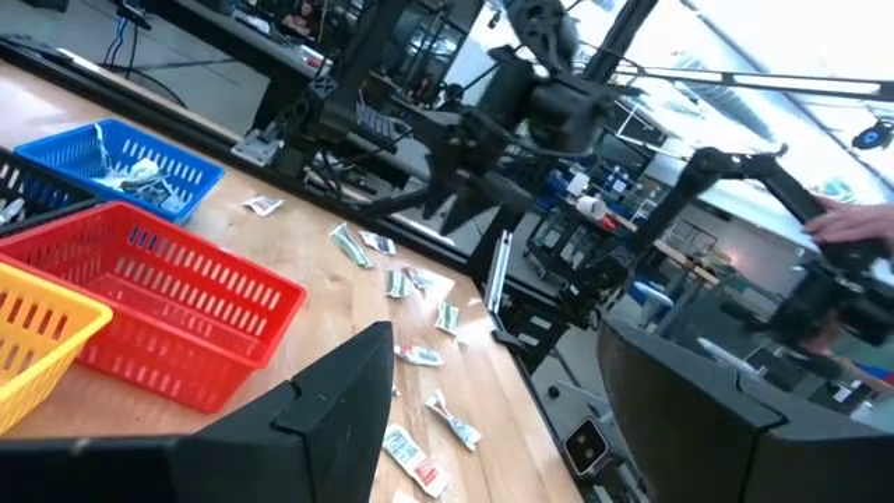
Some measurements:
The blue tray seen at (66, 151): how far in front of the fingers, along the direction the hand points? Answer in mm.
280 millimetres.

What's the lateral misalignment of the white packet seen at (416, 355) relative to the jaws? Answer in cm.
Left by 5 centimetres.

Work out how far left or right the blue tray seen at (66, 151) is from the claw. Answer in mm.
Left by 329 millimetres.

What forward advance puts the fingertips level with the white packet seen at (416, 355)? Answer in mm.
317 millimetres.

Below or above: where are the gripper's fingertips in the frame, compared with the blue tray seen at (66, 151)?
Below.

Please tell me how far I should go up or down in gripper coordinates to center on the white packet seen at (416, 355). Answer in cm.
Down by 21 centimetres.

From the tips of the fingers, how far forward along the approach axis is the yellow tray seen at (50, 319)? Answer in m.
0.11 metres.

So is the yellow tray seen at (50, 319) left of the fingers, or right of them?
Left.

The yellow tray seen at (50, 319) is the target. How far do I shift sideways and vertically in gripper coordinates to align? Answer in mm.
Left by 217 millimetres, then down by 54 millimetres.

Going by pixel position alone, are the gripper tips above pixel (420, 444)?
Yes.

